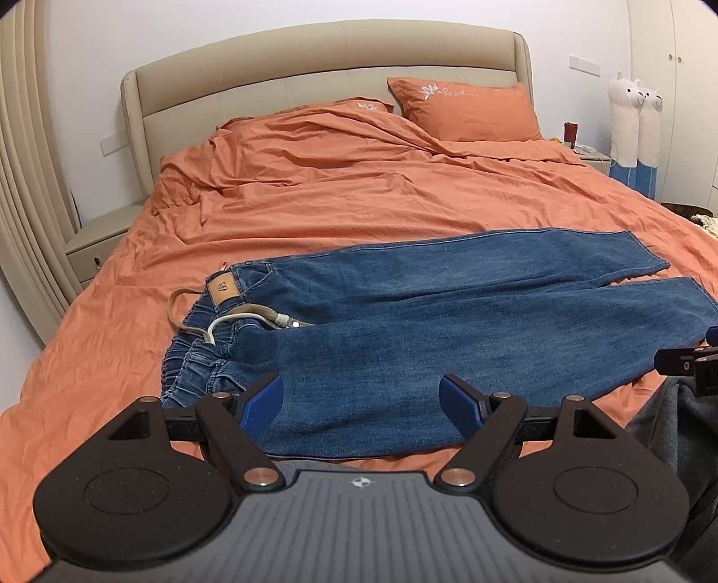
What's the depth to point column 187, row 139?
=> 114.9 centimeters, roughly.
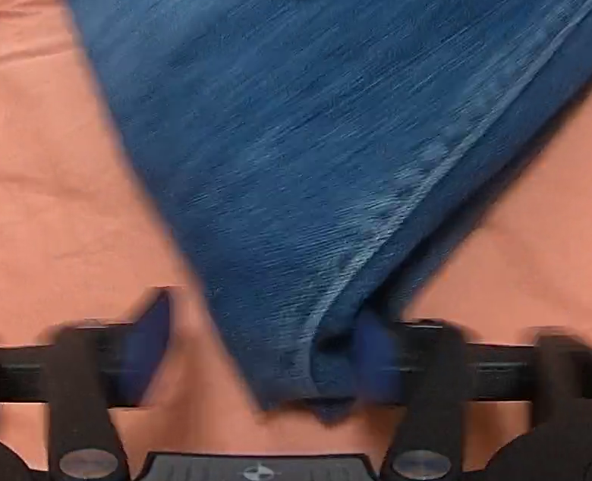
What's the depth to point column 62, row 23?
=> 27.2 centimeters, roughly.
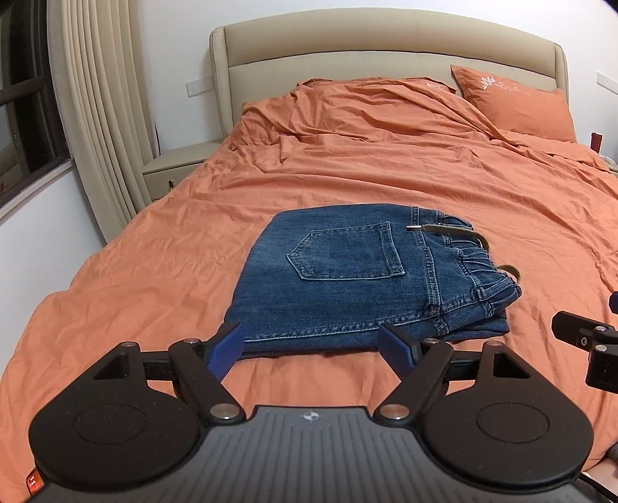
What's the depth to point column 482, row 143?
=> 78.2 centimeters, roughly.
